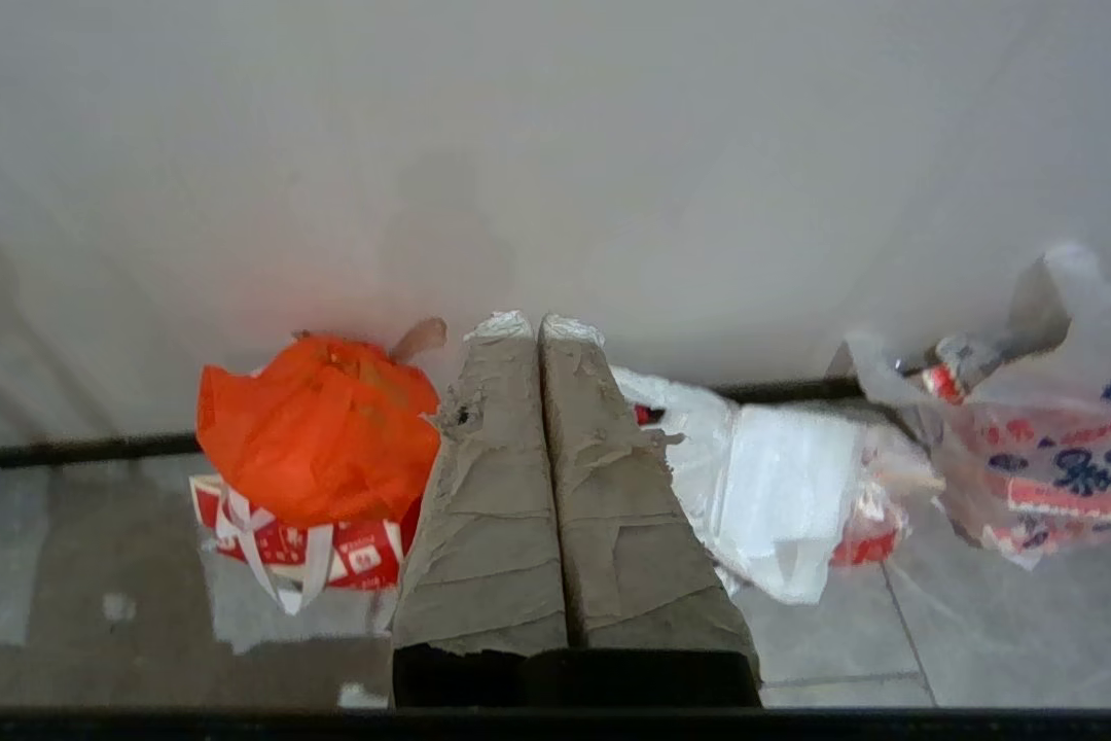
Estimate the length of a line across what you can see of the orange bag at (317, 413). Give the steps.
True size: about 19.7 cm
Edges: (317, 334), (317, 524)
Size in pixels = 524 - 334 = 190 px
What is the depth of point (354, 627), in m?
0.815
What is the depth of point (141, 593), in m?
0.854
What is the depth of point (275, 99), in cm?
50.1
